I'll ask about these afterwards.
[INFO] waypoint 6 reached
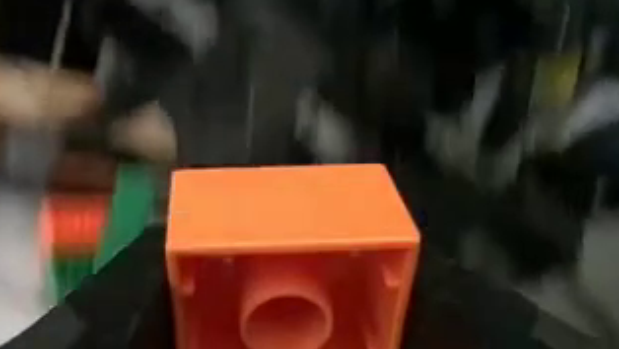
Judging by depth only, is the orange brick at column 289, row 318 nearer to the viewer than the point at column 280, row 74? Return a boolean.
True
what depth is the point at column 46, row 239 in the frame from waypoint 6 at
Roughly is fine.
413 millimetres.
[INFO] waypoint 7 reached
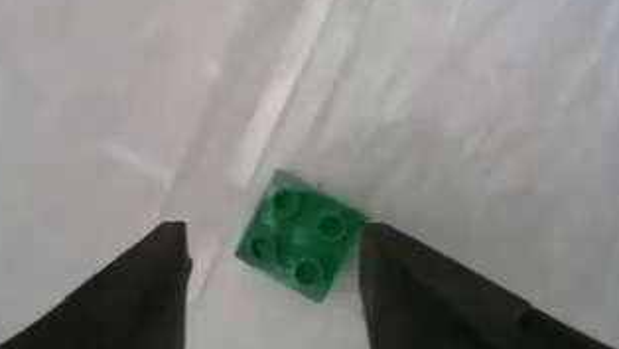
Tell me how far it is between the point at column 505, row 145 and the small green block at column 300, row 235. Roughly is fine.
73 millimetres.
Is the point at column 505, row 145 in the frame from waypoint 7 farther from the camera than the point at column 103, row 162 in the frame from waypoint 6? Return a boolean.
False
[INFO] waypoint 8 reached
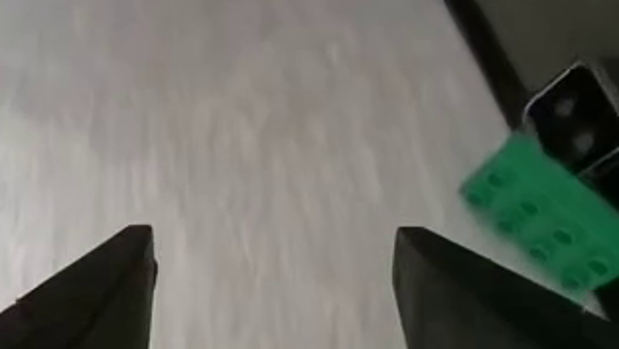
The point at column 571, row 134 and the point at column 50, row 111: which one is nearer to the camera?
The point at column 50, row 111.
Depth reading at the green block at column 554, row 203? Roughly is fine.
271 millimetres.
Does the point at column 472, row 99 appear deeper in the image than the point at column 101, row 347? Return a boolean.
True
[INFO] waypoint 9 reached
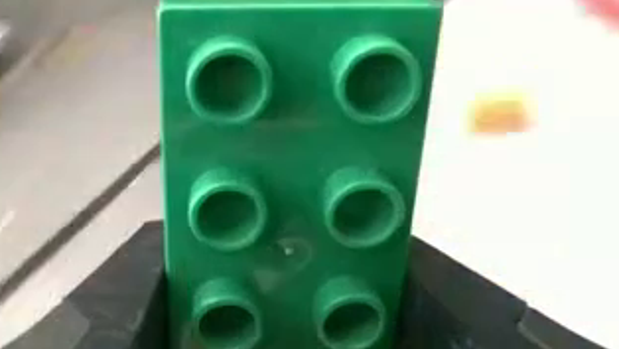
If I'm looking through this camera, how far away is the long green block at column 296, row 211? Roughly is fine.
78 millimetres.
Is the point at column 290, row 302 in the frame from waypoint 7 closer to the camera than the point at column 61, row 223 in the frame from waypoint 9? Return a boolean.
True
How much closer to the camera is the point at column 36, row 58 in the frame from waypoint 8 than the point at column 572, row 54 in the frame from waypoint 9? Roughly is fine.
296 millimetres.
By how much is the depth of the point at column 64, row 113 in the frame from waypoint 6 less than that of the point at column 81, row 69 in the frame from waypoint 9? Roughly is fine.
2333 millimetres.
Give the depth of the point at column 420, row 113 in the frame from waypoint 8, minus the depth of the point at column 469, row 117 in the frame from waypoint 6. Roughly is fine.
106 millimetres.
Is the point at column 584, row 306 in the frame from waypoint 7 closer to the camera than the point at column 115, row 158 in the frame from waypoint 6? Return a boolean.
True
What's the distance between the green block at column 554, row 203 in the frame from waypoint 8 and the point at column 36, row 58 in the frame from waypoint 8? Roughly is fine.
224 millimetres.
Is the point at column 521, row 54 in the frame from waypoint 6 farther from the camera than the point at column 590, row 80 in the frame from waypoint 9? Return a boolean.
False
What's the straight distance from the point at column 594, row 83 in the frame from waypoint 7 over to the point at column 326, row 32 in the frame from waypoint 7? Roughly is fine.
86 millimetres.
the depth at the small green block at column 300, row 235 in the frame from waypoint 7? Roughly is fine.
210 millimetres.
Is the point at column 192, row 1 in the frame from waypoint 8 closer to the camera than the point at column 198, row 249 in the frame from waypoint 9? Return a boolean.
False
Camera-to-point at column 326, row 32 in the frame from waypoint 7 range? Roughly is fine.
226 millimetres.
